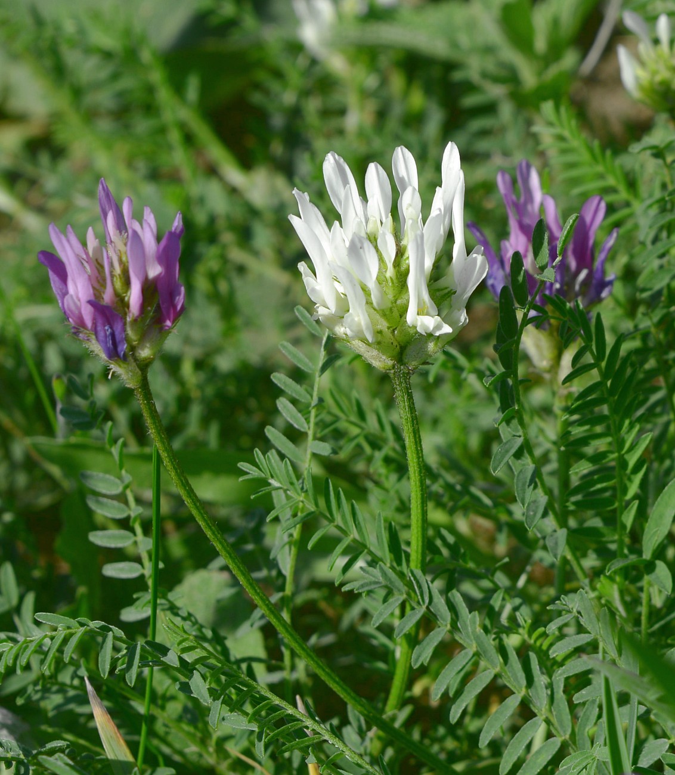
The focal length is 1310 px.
Can you tell how far the dense flower head at (388,260) is from the camera? Round it. Tell me briefly.
=> Roughly 20 centimeters from the viewpoint.
Can you tell how far the small oval leaflet at (111,538) is from the camera? Round it. Tell me briefly.
=> Roughly 24 centimeters from the viewpoint.
Can you tell how far the plant stalk at (414,521) is from the camera? Round it. Tell me briefly.
=> Roughly 21 centimeters from the viewpoint.
Can you tell how far the violet flower head at (118,283) is from the camera? Round it. Tell me briefly.
=> Roughly 21 centimeters from the viewpoint.
Can you tell how far the point at (137,253) is from the camera? Round it. Tell me briefly.
=> Roughly 20 centimeters from the viewpoint.
Can you tell how far the point at (446,275) is from the camera? Round it. Tell me briefly.
=> Roughly 21 centimeters from the viewpoint.
Would you say the point at (427,310) lies more than 30 centimeters from where the camera is? Answer yes or no.
=> no
Give me the range from the camera to the point at (162,265). Round it. Tell me briefly.
=> The depth is 21 centimeters.
